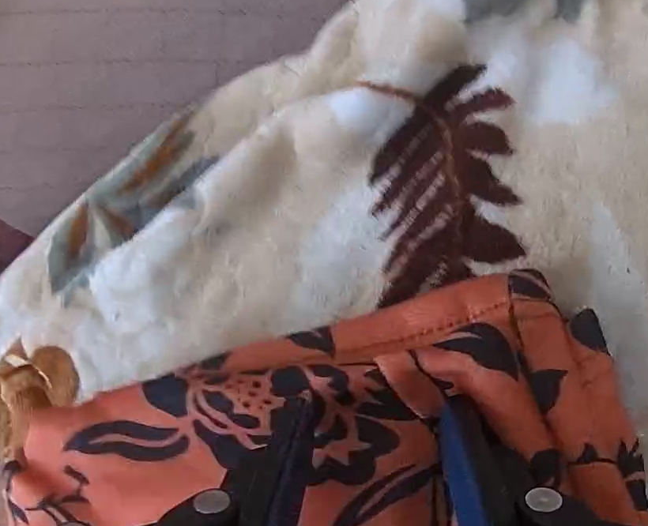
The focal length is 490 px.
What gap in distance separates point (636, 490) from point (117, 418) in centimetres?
15.8

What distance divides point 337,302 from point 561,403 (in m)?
0.094

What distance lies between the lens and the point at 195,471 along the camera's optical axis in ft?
0.455

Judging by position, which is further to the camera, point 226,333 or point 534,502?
point 226,333

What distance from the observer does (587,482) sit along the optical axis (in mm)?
86

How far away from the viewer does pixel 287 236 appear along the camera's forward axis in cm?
19.5

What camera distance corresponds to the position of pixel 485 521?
0.070m

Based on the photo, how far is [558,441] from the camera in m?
0.093

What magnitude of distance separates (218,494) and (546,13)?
0.197 m

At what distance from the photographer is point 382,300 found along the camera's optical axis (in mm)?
167

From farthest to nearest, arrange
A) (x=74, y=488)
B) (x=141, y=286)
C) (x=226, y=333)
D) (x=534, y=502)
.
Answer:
1. (x=141, y=286)
2. (x=226, y=333)
3. (x=74, y=488)
4. (x=534, y=502)

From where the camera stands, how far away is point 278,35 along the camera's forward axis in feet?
0.877

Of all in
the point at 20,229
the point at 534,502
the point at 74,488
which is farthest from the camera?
the point at 20,229

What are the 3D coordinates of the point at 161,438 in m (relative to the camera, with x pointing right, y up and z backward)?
(-0.054, -0.056, -0.145)

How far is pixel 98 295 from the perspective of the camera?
0.240 metres

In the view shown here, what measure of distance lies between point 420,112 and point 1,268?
1.252ft

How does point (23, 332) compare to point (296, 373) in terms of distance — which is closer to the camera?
point (296, 373)

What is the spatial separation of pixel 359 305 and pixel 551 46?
0.411ft

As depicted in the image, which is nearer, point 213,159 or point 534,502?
point 534,502

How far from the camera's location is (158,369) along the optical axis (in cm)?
21.2

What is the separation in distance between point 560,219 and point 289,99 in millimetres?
123

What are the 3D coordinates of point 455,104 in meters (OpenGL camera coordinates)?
(0.048, 0.059, -0.169)

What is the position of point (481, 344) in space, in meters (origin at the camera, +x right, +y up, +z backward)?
(0.037, -0.019, -0.108)
